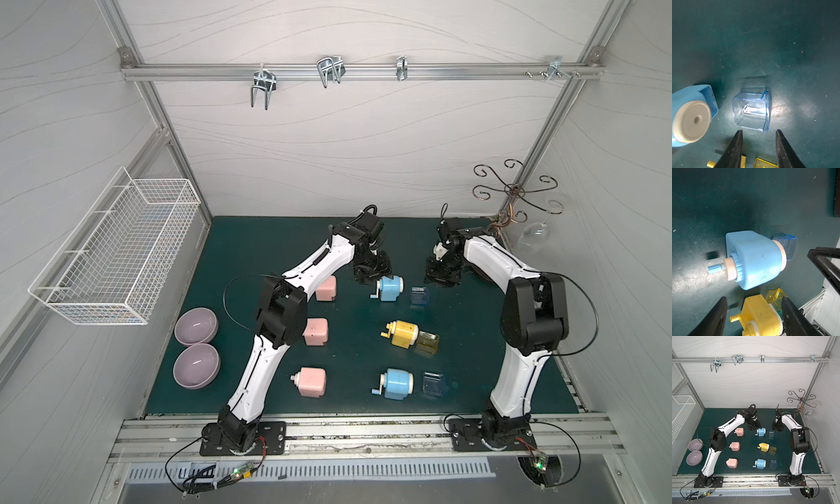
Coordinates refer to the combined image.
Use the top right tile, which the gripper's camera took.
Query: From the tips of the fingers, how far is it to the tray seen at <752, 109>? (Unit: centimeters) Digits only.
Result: 8
